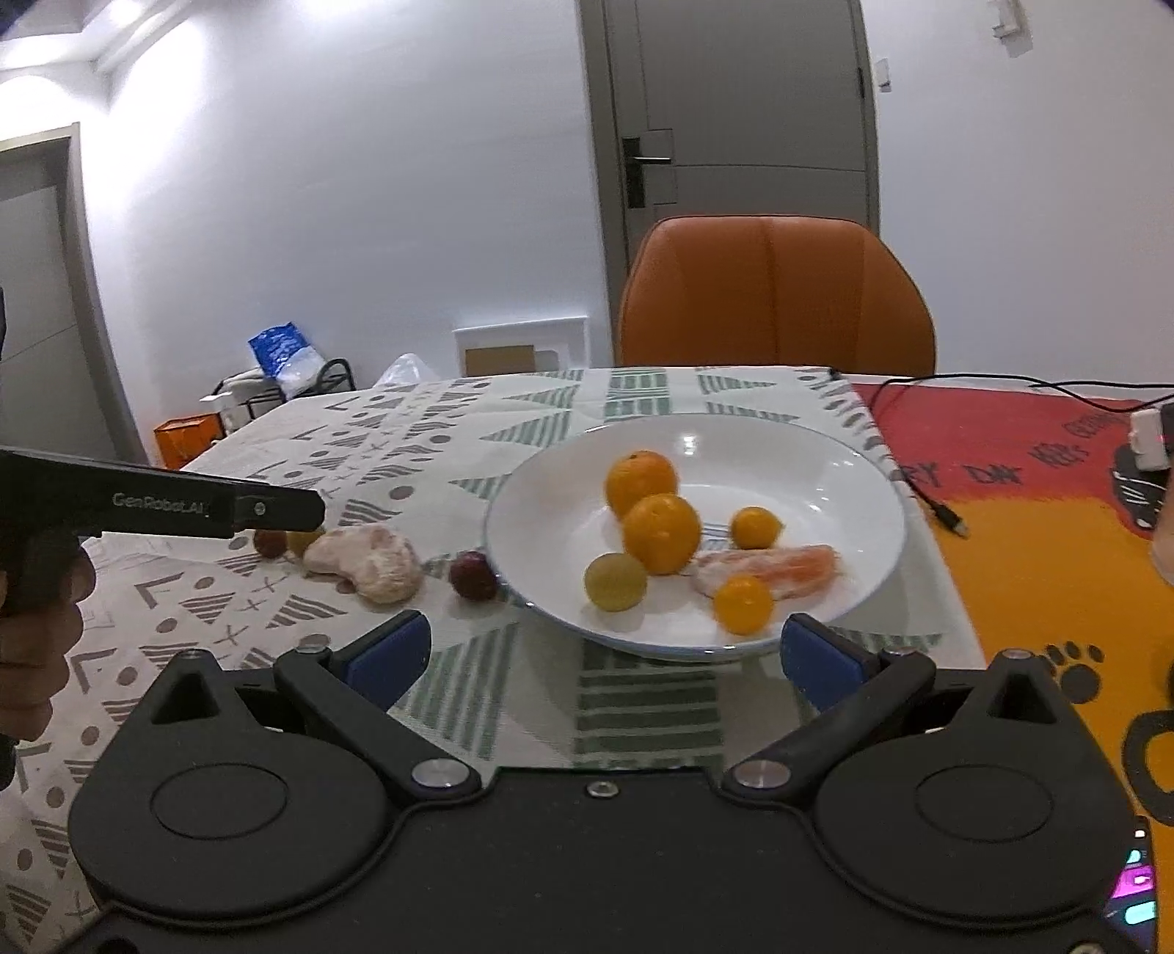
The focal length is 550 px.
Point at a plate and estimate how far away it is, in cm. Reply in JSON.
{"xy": [548, 521], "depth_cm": 29.6}
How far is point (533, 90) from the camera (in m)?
1.40
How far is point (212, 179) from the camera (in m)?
1.58
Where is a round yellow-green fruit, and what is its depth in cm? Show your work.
Position in the image: (617, 577)
Opposite edges: (583, 582), (647, 582)
Size in the image = 647 - 583 = 64 px
Real size ~ 2.9 cm
Distance = focal length * real size / size in the image = 550 * 2.9 / 64 = 24.9 cm
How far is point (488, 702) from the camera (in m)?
0.21
